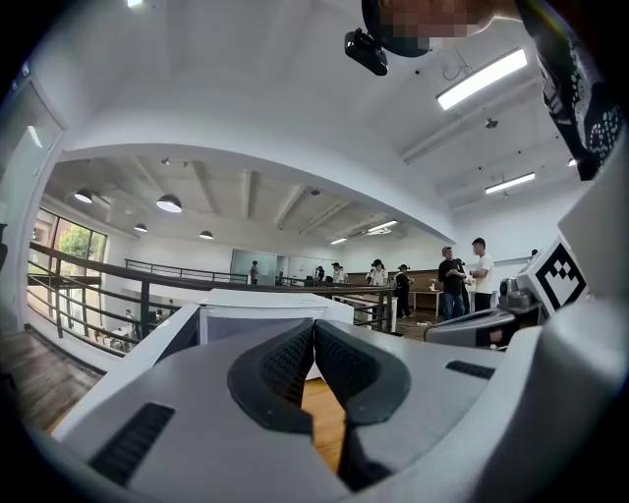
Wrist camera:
Which is at a greater distance from the camera, the spot at pixel (203, 331) or the spot at pixel (362, 243)?
Answer: spot at pixel (362, 243)
In the actual world, the spot at pixel (362, 243) is how far from the spot at pixel (203, 331), in feet? Number only.
Answer: 18.5
Please tell me whether the spot at pixel (325, 136) or the spot at pixel (305, 210) is farther from the camera.
Answer: spot at pixel (305, 210)
The spot at pixel (422, 266) — depth, in feet? Number only.
Answer: 14.0
What is the depth value of the spot at pixel (381, 218), in feet? Number only.
Answer: 14.9
The spot at pixel (365, 351) — depth, in feet? Number only.
Answer: 0.2
Between the spot at pixel (422, 266) and the spot at pixel (381, 218), what's the distance, in feet? Number only.
Answer: 6.9
